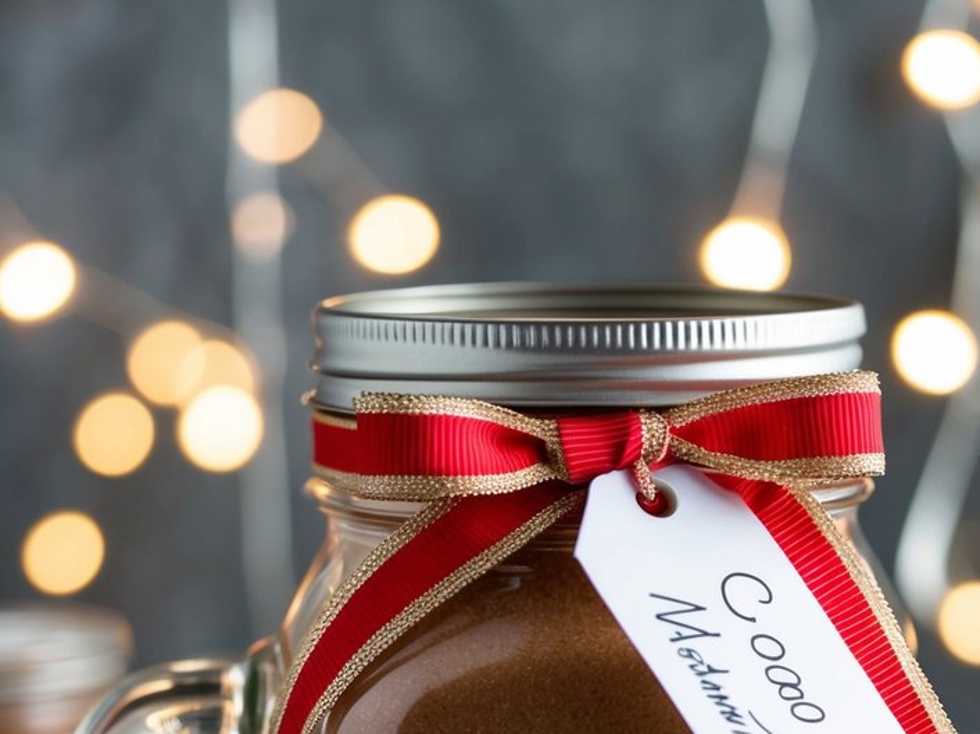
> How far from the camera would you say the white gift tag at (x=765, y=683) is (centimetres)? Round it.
39 cm.
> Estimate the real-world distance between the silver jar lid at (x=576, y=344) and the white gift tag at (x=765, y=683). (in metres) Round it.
0.05 m.
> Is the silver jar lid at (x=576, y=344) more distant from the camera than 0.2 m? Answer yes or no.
Yes.
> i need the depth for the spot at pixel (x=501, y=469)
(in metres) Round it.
0.39 m.
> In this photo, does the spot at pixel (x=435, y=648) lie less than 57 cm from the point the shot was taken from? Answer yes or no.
Yes.
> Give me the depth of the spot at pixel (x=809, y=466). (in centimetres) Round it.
39 cm.
